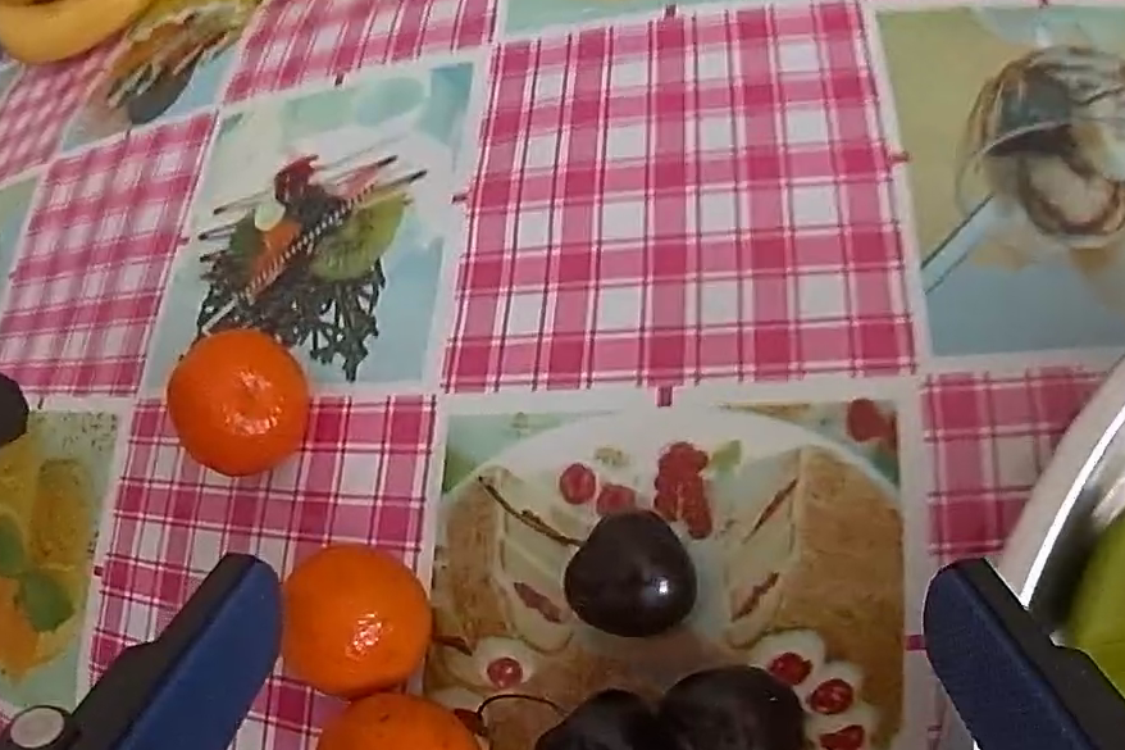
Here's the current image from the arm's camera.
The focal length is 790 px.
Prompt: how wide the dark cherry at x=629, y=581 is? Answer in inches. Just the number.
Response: 1.1

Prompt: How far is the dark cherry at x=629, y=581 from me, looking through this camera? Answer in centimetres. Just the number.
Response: 16.0

